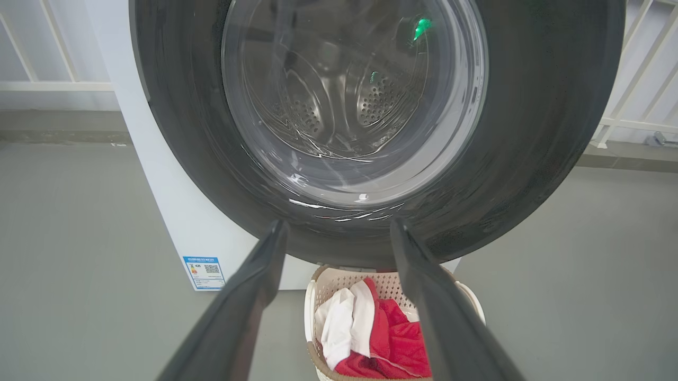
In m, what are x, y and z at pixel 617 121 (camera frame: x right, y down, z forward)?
(1.459, -0.418, 1.257)

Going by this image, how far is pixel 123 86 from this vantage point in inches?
11.81

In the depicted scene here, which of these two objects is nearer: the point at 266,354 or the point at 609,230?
the point at 266,354

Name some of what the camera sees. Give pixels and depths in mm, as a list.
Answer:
- blue-edged sticker (205, 273): 508 mm
- washing machine (174, 222): 431 mm

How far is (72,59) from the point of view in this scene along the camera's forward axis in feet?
2.751

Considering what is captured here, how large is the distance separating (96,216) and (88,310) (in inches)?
11.45

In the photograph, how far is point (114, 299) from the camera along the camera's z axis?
50.8 cm

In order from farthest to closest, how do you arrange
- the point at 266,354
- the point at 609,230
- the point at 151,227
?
the point at 609,230 → the point at 151,227 → the point at 266,354

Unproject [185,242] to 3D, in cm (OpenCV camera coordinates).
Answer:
(-27.7, 7.3, 45.7)

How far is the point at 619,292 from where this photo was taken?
735 millimetres

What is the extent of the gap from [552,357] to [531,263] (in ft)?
1.001

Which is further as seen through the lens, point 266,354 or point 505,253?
point 505,253

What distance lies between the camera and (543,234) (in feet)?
2.974

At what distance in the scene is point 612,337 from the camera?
2.001 ft

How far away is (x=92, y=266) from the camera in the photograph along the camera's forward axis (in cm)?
55.3

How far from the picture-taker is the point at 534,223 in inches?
37.27

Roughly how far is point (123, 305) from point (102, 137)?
2.370 feet

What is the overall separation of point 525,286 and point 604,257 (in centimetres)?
43.3
